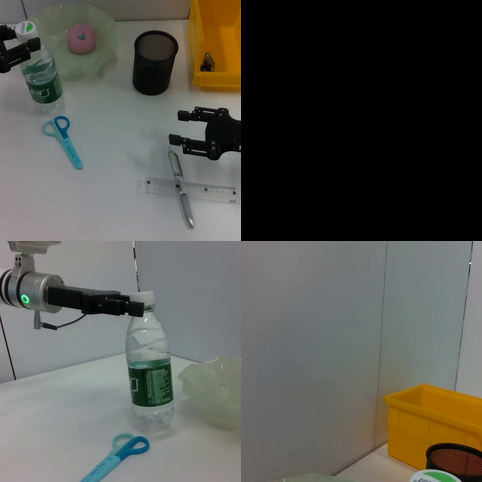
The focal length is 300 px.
Q1. How far off is the bottle at (150, 381) from whoever took this picture?
A1. 41.0 centimetres.

Q2. Please report the distance between the lens and the point at (73, 436).
A2. 46.0 centimetres.

Q3. the depth at the point at (230, 302)?
A3. 60.2 centimetres.

Q4. the depth at the point at (81, 389)?
A4. 66.2 centimetres.

Q5. what depth is the point at (145, 281) at
A5. 87.2 centimetres.

Q6. closer to camera: the point at (197, 248) or the point at (156, 280)?
A6. The point at (197, 248).

